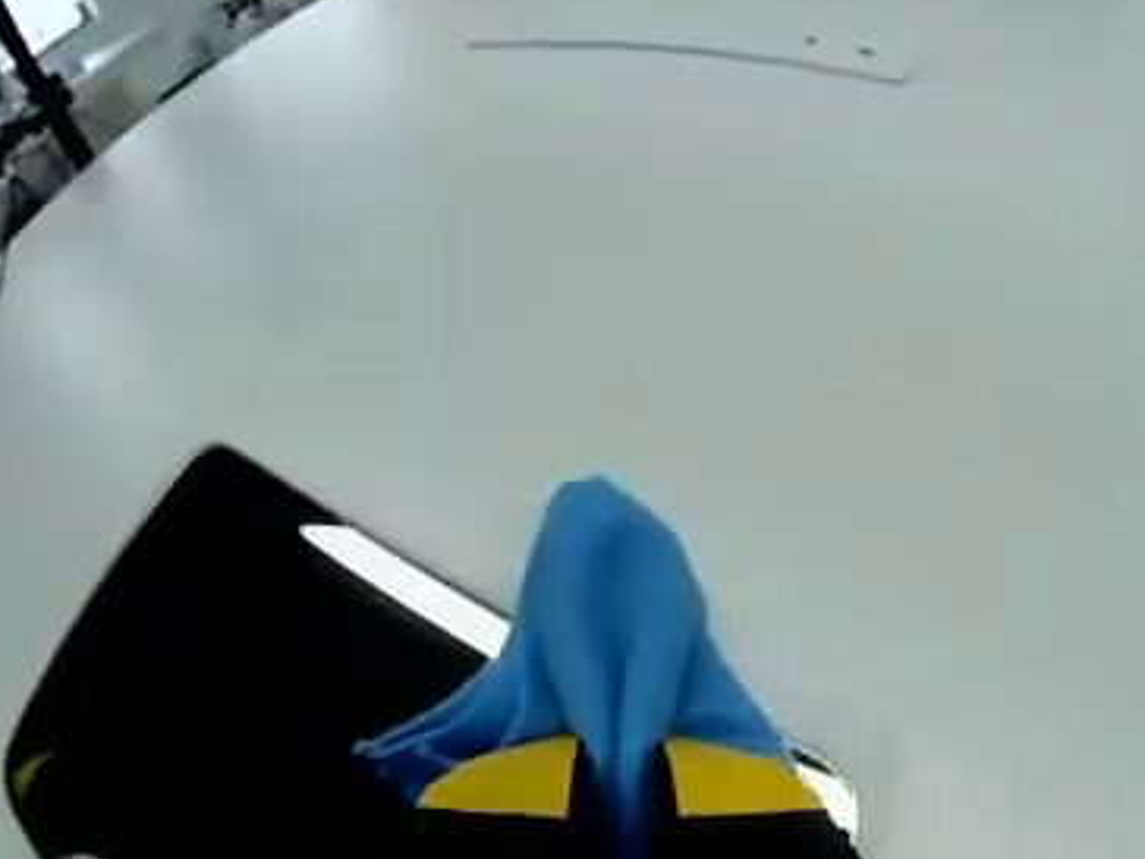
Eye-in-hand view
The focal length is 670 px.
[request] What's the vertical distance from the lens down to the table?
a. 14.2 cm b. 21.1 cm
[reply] a
